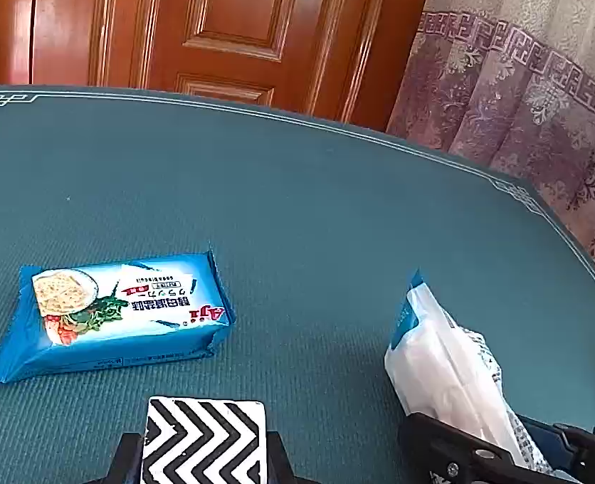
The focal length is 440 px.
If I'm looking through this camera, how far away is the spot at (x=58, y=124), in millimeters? It's roughly 341 millimeters from the lens.
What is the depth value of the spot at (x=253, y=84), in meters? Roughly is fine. The spot at (x=253, y=84) sits about 0.83 meters away.
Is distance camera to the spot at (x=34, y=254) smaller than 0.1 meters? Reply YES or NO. NO.
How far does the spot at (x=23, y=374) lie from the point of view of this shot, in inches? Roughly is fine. Looks like 5 inches.
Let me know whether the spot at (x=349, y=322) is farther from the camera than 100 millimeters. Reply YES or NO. YES.
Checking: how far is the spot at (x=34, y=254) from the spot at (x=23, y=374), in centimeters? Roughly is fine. Estimated: 9 centimeters.
